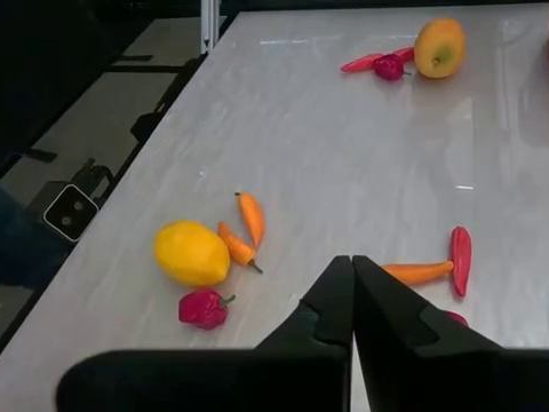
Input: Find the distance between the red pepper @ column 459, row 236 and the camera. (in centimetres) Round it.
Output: 29 cm
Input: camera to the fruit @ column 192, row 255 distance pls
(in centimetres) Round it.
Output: 28 cm
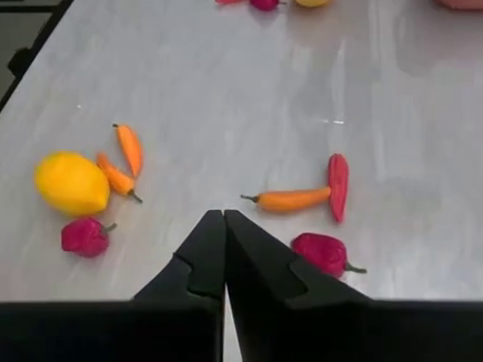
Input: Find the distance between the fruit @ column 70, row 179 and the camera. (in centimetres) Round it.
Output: 27 cm
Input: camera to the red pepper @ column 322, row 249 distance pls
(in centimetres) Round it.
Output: 24 cm
